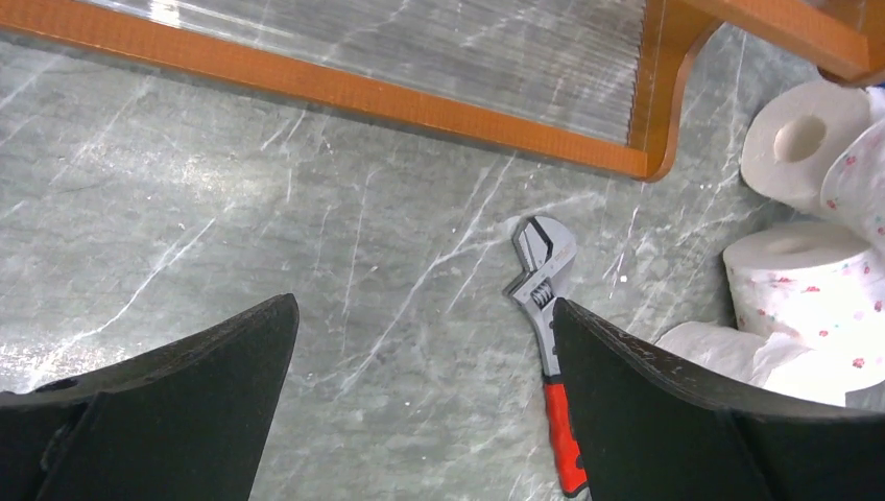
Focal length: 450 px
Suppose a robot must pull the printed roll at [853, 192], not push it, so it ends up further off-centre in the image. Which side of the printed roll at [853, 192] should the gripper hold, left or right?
right
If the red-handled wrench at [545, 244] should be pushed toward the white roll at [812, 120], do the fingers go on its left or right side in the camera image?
left
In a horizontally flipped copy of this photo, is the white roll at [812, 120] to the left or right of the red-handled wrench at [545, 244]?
left
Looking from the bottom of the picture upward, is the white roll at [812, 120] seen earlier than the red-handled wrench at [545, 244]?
no
